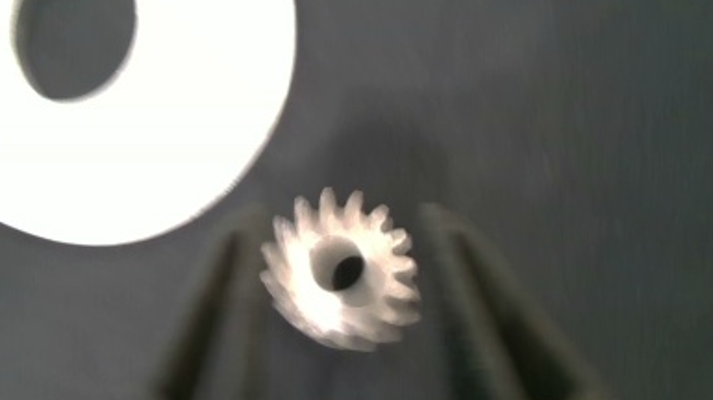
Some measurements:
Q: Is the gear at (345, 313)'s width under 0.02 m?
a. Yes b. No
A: b.
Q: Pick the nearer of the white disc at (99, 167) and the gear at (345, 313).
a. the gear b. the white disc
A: a.
